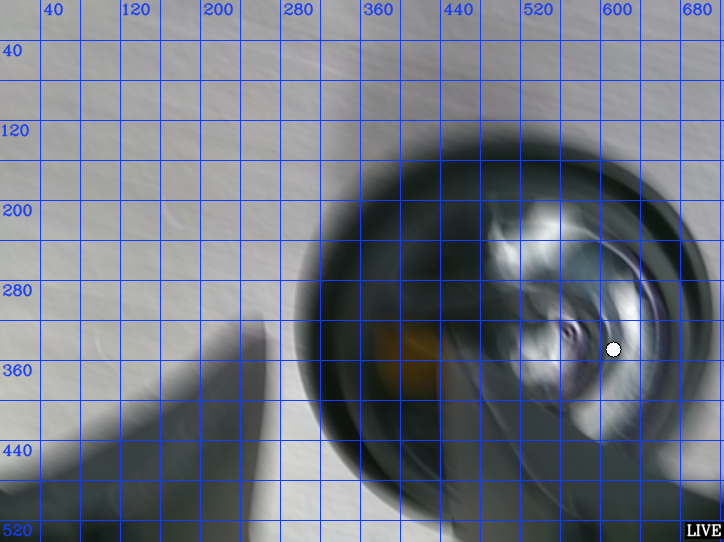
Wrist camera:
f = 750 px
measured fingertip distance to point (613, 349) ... 2.2 in.
